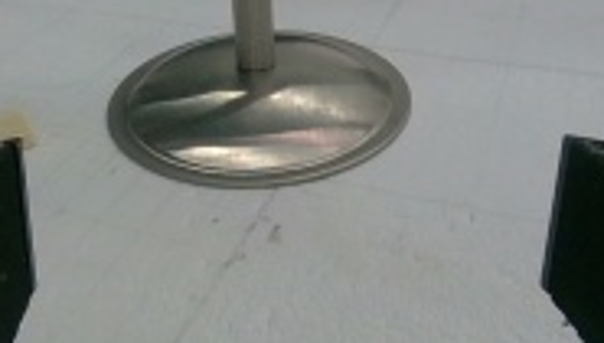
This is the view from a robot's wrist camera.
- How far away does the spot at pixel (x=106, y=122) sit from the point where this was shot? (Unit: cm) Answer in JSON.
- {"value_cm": 33.9}
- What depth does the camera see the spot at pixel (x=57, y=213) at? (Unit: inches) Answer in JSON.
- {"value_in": 11.2}
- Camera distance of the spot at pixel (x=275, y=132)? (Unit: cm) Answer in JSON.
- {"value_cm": 31.8}
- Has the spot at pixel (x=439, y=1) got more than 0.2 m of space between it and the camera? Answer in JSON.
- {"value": true}
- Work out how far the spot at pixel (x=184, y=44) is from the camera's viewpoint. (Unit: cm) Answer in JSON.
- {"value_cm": 40.9}
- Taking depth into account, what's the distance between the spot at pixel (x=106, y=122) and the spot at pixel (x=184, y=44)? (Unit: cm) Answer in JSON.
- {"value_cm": 9.0}
